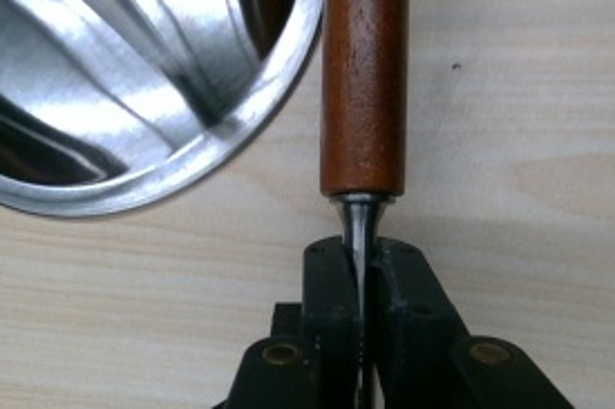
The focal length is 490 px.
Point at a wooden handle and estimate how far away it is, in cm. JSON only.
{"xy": [365, 3], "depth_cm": 8.4}
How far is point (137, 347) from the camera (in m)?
0.14
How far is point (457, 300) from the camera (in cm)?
13.1
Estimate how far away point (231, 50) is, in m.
0.14
